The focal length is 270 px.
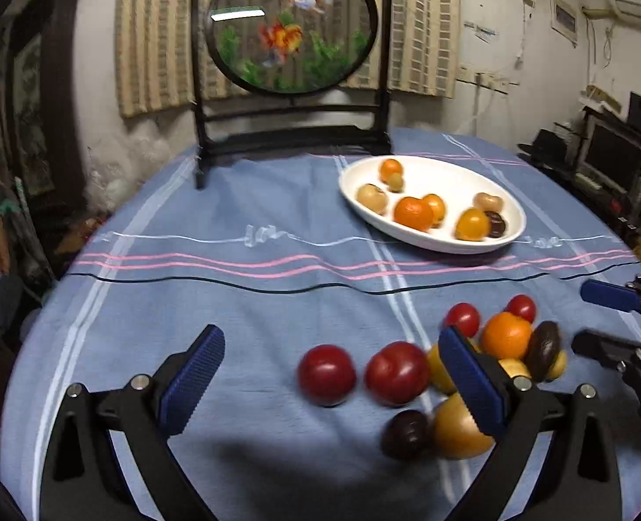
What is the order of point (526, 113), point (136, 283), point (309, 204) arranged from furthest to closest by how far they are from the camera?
point (526, 113)
point (309, 204)
point (136, 283)

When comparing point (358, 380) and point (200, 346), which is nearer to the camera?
point (200, 346)

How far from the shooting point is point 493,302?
0.707 feet

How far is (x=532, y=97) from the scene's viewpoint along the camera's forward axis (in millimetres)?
898

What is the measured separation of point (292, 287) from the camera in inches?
9.27

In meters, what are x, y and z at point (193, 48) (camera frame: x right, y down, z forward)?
(-0.222, -0.354, 0.312)

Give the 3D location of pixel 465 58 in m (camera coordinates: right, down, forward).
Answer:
(0.656, -0.916, 0.830)

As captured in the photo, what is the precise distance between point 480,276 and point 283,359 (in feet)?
0.677

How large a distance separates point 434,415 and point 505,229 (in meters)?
0.252

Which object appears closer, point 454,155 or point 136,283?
point 136,283

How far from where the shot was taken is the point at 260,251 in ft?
0.890

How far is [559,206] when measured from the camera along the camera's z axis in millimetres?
351

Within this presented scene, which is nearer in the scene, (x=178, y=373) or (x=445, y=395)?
(x=178, y=373)

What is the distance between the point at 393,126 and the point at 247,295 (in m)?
1.105

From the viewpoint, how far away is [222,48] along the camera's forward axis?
328 mm

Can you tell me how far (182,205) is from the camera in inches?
13.88

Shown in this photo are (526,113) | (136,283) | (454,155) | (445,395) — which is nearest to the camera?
(445,395)

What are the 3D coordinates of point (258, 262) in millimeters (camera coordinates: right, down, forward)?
(-60, 3, 259)

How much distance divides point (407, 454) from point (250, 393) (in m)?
0.106

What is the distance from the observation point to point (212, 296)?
8.72 inches

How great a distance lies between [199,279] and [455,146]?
1.987ft

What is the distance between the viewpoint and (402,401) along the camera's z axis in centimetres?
13.9

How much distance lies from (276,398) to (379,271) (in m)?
0.146
